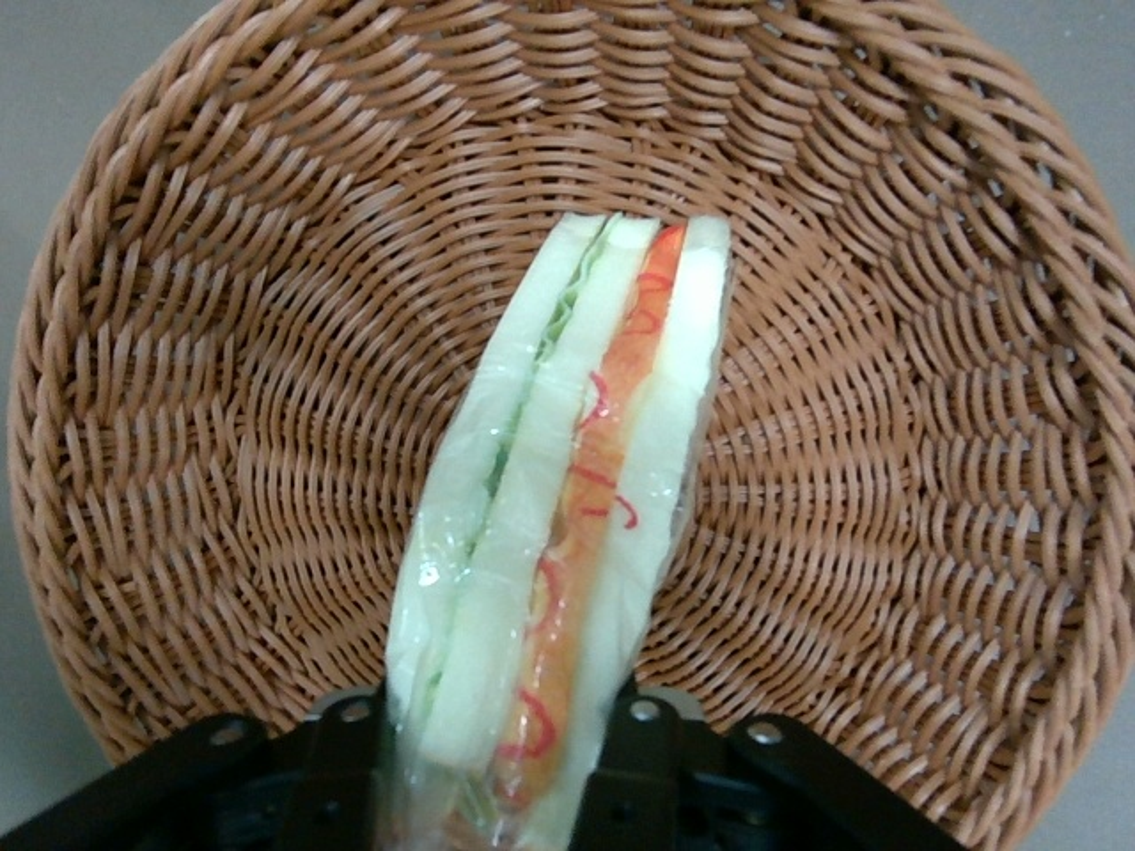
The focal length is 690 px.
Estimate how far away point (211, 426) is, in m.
0.221
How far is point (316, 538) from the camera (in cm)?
22.5
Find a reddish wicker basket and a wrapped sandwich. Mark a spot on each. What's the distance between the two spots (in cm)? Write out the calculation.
Reddish wicker basket: pixel (923, 392), depth ≈ 20.1 cm
Wrapped sandwich: pixel (568, 515), depth ≈ 12.7 cm
Offset in the image plane ≈ 10.7 cm
Depth offset = 20.1 − 12.7 = 7.4 cm
Total distance = √(offset in the image plane² + depth offset²) = √(10.7² + 7.4²) = 13.0 cm
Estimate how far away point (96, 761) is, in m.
0.266
